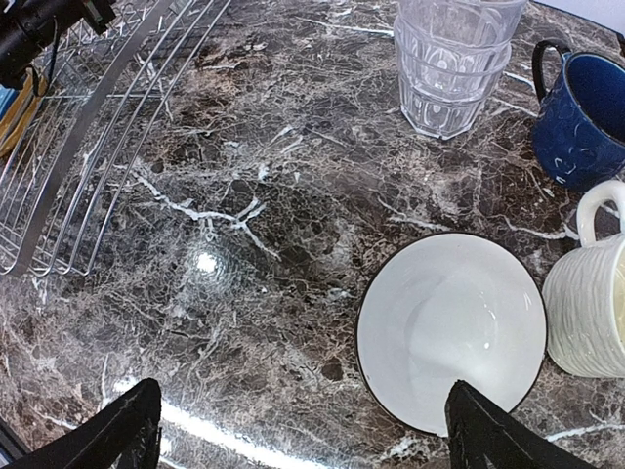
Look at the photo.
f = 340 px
Q1. Suppose another picture is butted against this photo's right edge. Is the dark blue mug at (x=578, y=134) nearer that shared border than the opposite edge?
A1. Yes.

Q2. Suppose someone pokes the white bowl at (x=452, y=310) so it slides right in the picture; does it go away from the centre or toward the centre of the frame?
A2. Away from the centre.

